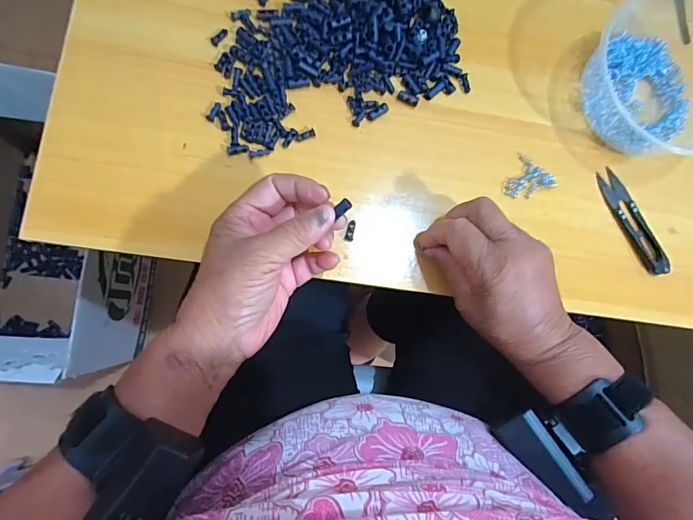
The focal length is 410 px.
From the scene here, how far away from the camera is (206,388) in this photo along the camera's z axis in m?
0.252

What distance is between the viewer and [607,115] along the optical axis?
1.221 feet

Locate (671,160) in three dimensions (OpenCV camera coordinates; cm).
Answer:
(31.3, -9.6, 39.9)

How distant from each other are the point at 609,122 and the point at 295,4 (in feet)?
0.960

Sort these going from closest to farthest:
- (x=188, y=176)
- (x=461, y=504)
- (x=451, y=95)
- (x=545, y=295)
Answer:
(x=461, y=504)
(x=545, y=295)
(x=188, y=176)
(x=451, y=95)

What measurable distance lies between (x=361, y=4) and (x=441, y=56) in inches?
3.15

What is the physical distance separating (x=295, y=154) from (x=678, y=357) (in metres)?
0.786

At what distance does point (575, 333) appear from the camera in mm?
300

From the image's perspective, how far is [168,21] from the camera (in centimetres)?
33.7

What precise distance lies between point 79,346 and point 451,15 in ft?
1.840

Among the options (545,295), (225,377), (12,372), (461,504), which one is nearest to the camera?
(461,504)

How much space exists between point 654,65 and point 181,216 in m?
0.440

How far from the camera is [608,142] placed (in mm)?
369

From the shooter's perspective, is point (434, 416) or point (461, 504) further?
point (434, 416)

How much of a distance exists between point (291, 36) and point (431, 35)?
4.73 inches

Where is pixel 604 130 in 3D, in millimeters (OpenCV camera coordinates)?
(230, -116, 371)

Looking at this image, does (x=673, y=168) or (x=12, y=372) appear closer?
(x=673, y=168)

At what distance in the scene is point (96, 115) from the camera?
31.8cm

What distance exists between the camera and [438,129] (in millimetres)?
361

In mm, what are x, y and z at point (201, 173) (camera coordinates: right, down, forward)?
(-115, -69, 329)

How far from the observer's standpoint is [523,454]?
0.970 feet

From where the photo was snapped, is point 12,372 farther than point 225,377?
Yes

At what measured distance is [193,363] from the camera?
9.51 inches
